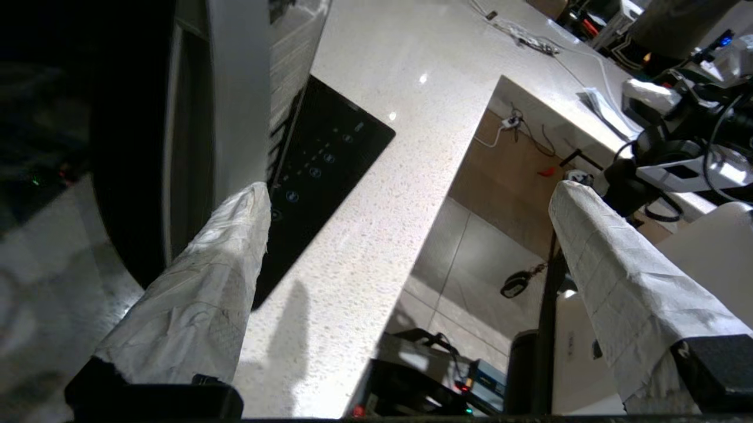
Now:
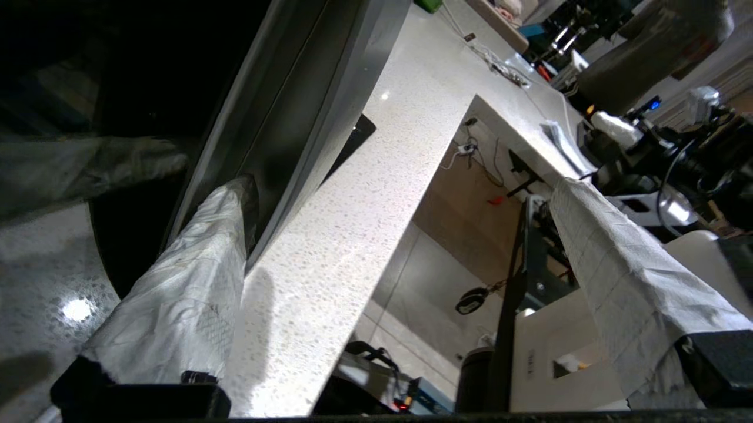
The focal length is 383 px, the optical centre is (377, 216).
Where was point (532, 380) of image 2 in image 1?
[572, 361]
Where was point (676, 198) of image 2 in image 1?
[730, 158]
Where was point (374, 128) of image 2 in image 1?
[394, 133]
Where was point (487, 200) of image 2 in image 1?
[538, 172]
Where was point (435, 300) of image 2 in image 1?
[492, 281]
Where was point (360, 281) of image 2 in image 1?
[388, 283]
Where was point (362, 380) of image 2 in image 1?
[422, 366]
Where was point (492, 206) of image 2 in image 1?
[543, 178]
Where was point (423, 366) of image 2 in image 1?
[485, 347]
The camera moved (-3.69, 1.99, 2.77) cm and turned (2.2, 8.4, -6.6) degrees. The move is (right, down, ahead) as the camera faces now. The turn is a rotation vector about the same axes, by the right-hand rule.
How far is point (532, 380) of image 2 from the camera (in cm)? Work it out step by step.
Same point in image 1: (572, 361)
Lens distortion: small
Corrected for the turn = (572, 361) rotated by (-2.2, -8.4, 6.6) degrees = (491, 387)
Disparity in x = 491 - 532 = -41 px
Pixels from centre = 491 - 377 = 114 px
Depth = (focal length × move right - pixels from centre × move ahead) / disparity = (383 × (-3.69) - 114 × 2.77) / (-41) = (-1413.27 - 315.78) / (-41) = -1729.05 / (-41) = 42.2 cm
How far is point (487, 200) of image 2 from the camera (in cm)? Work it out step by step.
Same point in image 1: (538, 172)
Lens distortion: small
Corrected for the turn = (538, 172) rotated by (-2.2, -8.4, 6.6) degrees = (478, 203)
Disparity in x = 478 - 487 = -9 px, too small to triangulate
Depth ≈ 222.7 cm
